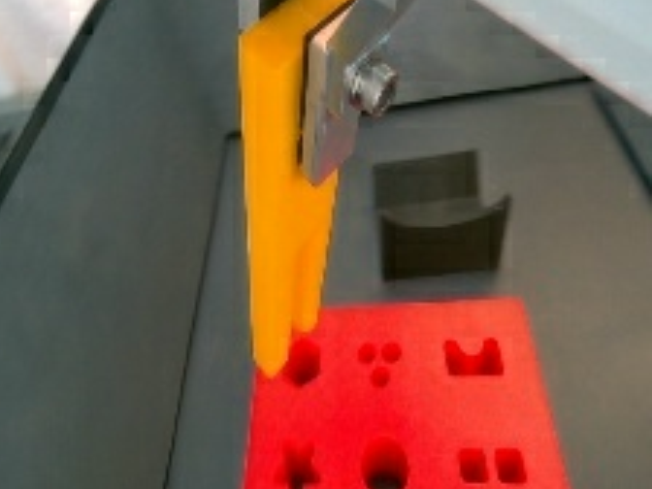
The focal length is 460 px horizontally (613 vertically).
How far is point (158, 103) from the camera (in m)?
0.608
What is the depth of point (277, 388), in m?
0.391
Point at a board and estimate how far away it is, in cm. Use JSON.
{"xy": [417, 464], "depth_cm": 33.4}
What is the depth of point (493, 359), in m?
0.378
